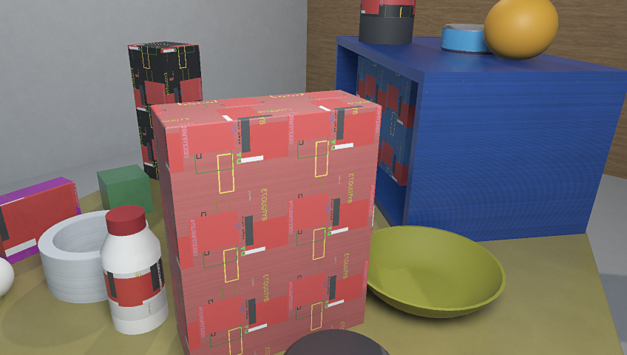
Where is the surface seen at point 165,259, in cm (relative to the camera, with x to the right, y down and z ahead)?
(-16.4, 9.1, 49.0)

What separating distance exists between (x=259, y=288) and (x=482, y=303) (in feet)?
0.627

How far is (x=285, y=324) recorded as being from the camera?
35.8cm

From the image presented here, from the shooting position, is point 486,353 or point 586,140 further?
point 586,140

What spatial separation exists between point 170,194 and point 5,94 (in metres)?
2.633

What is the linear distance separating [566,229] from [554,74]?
20.6 centimetres

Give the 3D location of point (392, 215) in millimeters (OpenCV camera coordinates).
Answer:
(102, 49, 572)

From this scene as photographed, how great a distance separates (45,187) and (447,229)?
464 millimetres

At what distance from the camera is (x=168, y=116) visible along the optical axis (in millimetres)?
282

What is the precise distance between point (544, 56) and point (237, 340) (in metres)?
0.536

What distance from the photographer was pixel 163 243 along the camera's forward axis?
52.0 centimetres

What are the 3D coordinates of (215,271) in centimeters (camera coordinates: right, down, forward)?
(-6.9, 6.6, 31.0)

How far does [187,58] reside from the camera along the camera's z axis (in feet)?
2.088

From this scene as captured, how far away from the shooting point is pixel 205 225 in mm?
294

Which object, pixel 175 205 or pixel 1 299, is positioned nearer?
pixel 175 205

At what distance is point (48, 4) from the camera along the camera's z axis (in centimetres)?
240.6

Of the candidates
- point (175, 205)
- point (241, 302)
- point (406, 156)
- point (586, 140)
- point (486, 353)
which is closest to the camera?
point (175, 205)

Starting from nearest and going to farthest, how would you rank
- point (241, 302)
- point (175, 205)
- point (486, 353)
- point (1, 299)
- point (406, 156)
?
point (175, 205) < point (241, 302) < point (486, 353) < point (1, 299) < point (406, 156)

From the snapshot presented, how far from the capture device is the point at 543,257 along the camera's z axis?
20.18 inches

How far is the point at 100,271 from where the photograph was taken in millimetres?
411

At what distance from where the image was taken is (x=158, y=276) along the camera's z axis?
0.380 metres

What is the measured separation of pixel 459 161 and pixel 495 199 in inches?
2.86
